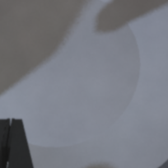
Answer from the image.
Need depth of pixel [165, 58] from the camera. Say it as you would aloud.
nineteen centimetres
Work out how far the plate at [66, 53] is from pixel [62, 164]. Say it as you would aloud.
eleven centimetres
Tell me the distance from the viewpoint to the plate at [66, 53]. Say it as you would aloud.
seventeen centimetres
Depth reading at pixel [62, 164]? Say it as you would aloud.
twenty centimetres
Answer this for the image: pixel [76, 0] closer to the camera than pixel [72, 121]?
yes
